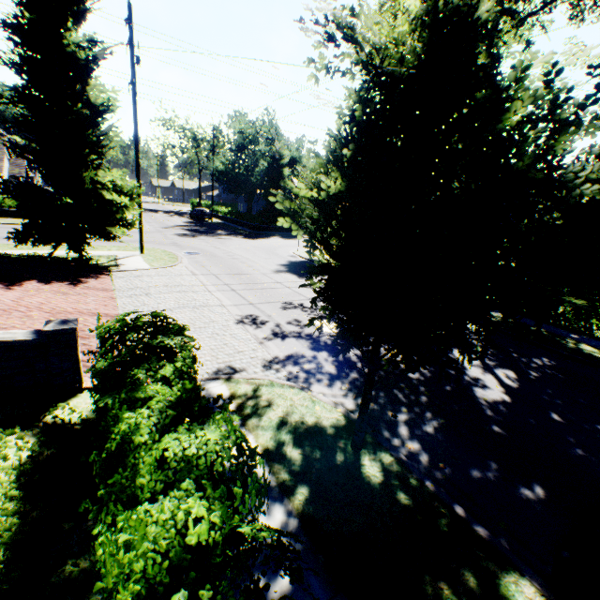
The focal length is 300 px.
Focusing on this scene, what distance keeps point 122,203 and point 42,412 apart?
10.9 meters

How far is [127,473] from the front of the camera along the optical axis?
2.45 meters

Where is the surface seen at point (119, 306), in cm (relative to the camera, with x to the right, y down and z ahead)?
(-597, 20, 992)

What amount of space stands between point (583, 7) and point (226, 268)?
2167cm

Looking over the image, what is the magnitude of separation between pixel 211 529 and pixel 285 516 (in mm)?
2025

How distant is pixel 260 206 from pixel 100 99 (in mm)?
43473

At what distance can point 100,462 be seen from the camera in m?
2.60

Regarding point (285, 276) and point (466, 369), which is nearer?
point (466, 369)

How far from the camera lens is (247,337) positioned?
8680 mm

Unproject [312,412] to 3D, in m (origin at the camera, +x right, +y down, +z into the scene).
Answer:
(0.24, 2.16, 5.78)

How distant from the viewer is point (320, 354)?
8203mm

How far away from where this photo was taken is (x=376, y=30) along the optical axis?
10.6ft

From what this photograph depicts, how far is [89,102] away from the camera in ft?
41.1

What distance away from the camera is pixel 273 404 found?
5.86m

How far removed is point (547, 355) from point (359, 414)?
353 inches

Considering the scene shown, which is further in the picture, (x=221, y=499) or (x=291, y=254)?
(x=291, y=254)

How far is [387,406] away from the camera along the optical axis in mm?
6387

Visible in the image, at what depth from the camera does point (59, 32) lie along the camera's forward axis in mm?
10625

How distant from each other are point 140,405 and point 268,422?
8.89 ft

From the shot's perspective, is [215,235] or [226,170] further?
[226,170]

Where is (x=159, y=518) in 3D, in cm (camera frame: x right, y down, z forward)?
(-100, 156, 214)

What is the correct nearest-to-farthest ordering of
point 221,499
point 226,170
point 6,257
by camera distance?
point 221,499 < point 6,257 < point 226,170

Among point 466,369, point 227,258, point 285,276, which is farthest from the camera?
point 227,258
